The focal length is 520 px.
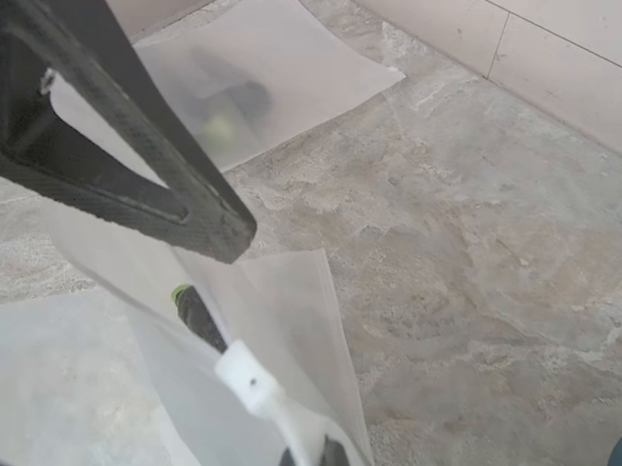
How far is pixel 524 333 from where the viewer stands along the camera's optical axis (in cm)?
43.9

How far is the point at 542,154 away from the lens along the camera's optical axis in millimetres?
535

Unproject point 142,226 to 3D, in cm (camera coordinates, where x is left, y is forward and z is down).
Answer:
(4.4, 13.5, -0.2)

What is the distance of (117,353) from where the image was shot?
17.24 inches

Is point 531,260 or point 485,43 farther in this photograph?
point 485,43

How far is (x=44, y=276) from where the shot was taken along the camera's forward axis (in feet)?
1.560

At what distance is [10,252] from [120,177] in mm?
431

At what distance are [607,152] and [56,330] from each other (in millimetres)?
556

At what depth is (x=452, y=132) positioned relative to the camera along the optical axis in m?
0.554

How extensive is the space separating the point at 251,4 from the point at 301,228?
33.6 centimetres

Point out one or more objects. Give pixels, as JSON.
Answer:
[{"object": "dark eggplant", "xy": [197, 316]}, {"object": "white slider", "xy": [249, 376]}]

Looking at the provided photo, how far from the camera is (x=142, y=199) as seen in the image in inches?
5.10

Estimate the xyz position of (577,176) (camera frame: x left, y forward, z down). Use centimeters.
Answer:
(-26.9, 51.9, -5.5)

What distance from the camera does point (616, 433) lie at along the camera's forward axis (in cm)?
40.1

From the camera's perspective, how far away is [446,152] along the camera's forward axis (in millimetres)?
539

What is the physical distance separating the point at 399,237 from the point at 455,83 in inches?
8.52

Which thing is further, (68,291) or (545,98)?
(545,98)

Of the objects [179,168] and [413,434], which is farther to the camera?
[413,434]
